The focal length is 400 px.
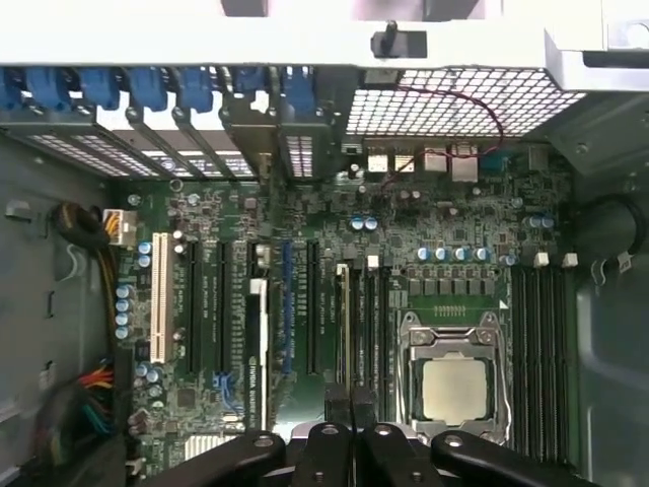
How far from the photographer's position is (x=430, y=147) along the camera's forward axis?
0.850 ft

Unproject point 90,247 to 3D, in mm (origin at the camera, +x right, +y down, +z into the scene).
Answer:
(-132, -1, 228)

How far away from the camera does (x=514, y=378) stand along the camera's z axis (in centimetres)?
27.7

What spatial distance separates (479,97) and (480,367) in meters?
0.175

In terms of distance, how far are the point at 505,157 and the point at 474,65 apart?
164 millimetres

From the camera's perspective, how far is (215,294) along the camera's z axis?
27.7cm

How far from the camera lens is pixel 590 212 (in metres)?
0.268

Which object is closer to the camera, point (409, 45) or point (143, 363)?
point (409, 45)

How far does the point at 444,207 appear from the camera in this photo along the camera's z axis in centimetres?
28.3

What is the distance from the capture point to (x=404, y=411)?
0.273 metres

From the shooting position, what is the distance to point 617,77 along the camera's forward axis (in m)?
0.151

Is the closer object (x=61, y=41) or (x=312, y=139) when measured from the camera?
(x=61, y=41)

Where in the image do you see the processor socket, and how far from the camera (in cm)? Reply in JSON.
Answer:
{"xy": [453, 388], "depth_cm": 27.0}

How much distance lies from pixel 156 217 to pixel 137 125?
113 millimetres

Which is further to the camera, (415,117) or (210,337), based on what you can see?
(210,337)

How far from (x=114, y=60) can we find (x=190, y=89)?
33 millimetres

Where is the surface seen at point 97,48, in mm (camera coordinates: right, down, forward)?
(-74, -66, 131)

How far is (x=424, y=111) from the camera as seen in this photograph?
0.683 feet
